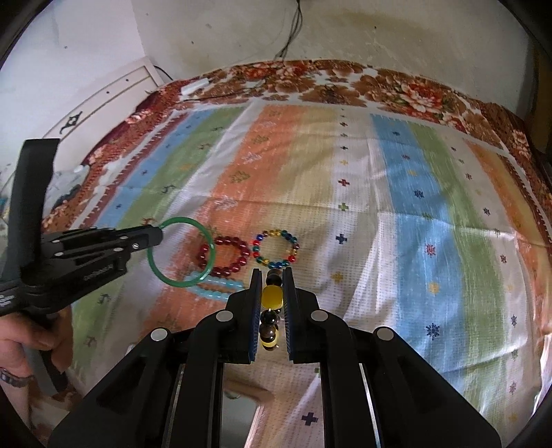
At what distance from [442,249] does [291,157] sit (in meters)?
0.323

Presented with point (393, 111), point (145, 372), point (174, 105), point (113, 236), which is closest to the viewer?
point (145, 372)

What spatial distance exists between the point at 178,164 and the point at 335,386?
505mm

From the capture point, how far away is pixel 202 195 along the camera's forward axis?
1.217 ft

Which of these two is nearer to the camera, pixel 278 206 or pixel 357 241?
pixel 357 241

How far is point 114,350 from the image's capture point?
0.641 ft

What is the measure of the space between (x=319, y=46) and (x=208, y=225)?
0.887 m

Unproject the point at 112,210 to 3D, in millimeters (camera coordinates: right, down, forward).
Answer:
(-375, -37, 383)

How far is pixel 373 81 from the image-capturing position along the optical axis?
0.609 metres

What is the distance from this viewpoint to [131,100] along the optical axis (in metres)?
0.786

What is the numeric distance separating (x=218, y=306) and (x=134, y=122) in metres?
0.904

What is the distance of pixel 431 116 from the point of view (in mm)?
512

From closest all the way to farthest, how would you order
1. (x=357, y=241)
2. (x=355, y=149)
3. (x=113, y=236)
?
(x=113, y=236) < (x=357, y=241) < (x=355, y=149)

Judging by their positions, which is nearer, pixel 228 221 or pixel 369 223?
pixel 369 223

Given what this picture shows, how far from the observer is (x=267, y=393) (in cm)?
17.0

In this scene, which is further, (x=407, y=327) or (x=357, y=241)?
(x=357, y=241)

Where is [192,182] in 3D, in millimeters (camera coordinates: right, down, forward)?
(-168, -88, 399)

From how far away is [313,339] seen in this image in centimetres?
6.9

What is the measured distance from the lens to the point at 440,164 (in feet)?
1.196

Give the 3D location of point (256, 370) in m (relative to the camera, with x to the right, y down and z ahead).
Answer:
(-0.020, 0.156, 0.190)

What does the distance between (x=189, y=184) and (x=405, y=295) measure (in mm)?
416

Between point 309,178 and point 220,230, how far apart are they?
175mm

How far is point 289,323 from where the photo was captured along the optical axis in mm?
77
